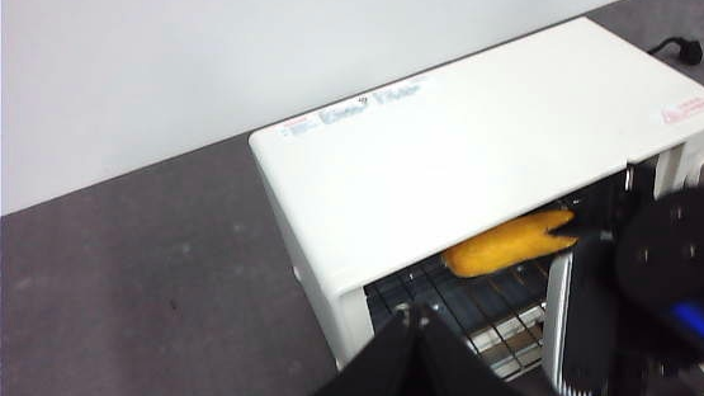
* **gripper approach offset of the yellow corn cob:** 29.7 centimeters
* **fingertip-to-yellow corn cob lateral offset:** 7.9 centimeters to the right
